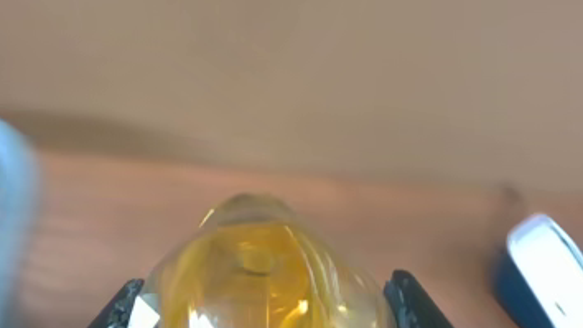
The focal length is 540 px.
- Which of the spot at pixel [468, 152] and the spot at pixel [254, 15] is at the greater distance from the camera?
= spot at pixel [468, 152]
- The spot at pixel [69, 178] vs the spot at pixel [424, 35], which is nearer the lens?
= spot at pixel [424, 35]
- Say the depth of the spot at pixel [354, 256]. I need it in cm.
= 65.2
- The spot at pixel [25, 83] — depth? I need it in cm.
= 55.6
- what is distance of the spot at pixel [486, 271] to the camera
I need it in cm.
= 67.4
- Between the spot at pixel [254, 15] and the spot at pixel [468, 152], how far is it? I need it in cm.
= 33.3
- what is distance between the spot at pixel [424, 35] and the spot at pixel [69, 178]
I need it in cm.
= 44.2
